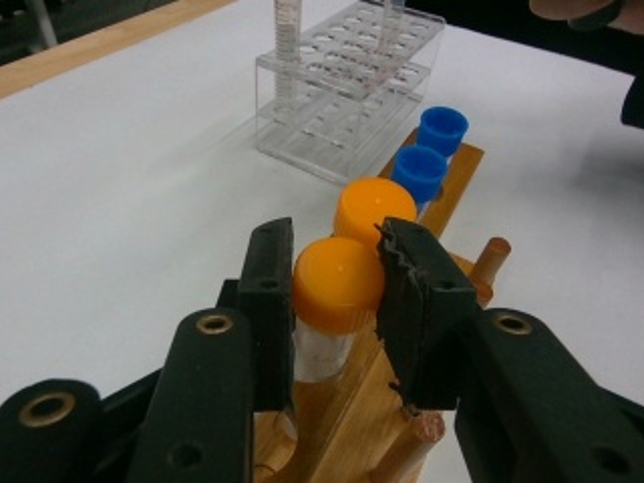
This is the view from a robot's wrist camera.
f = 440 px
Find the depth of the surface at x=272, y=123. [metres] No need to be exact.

0.33 m

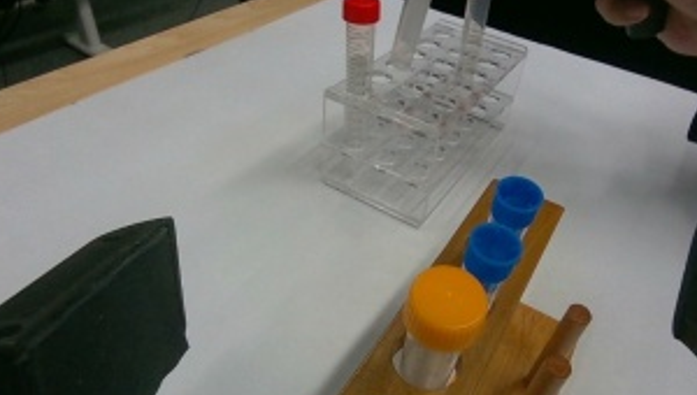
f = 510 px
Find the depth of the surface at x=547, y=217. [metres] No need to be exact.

0.22 m

